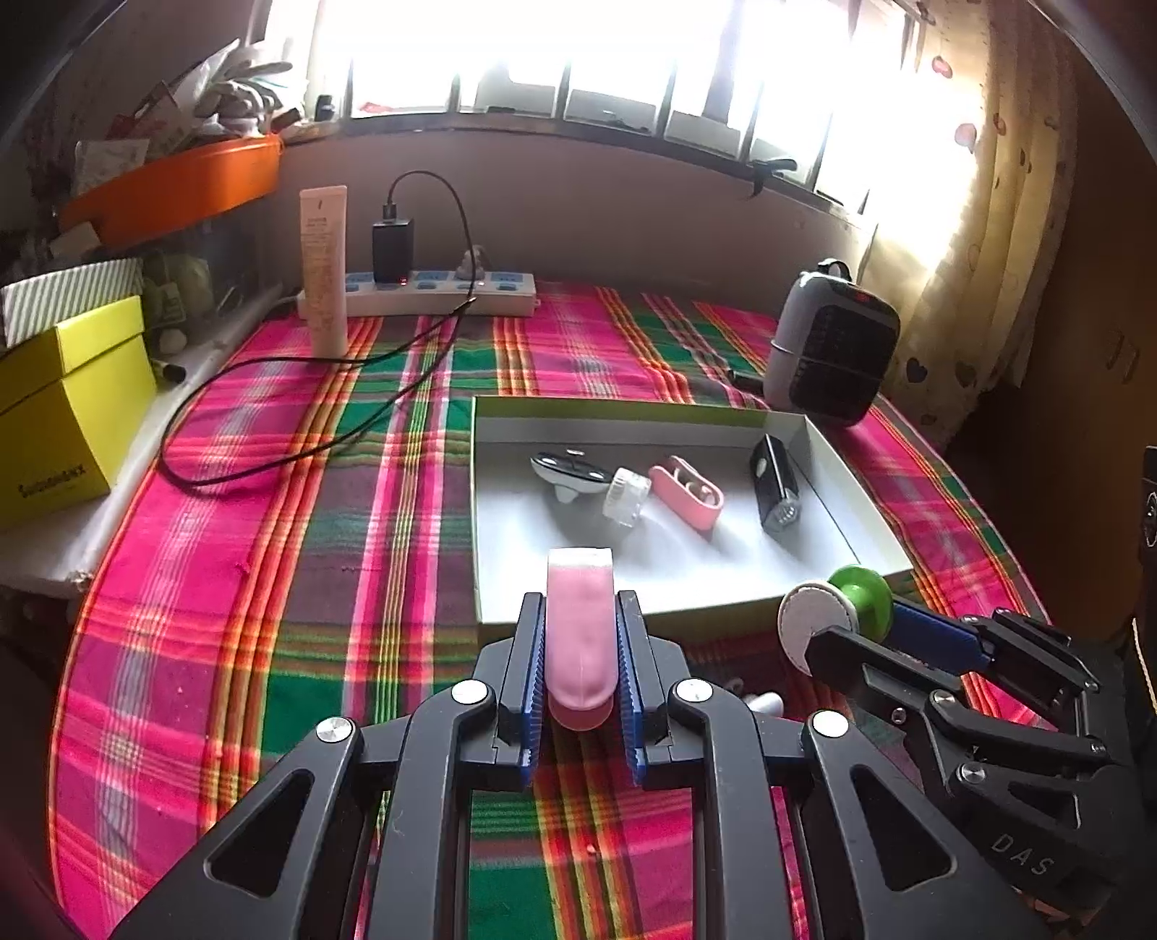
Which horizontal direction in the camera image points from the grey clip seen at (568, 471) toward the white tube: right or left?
left

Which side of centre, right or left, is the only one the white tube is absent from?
right

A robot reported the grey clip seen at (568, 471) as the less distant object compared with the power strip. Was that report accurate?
yes

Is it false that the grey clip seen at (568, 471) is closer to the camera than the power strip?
no

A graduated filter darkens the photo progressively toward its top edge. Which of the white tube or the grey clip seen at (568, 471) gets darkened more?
the white tube

